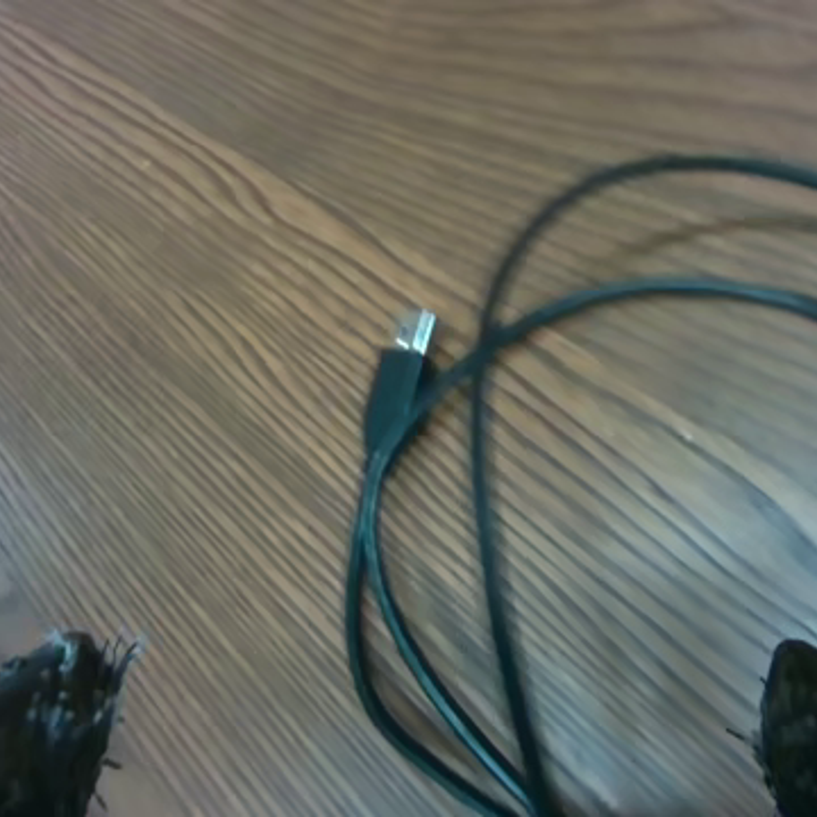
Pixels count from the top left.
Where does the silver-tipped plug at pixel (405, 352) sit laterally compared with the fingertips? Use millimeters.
left by 13 millimeters
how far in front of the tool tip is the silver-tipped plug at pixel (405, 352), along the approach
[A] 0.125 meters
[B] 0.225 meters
A
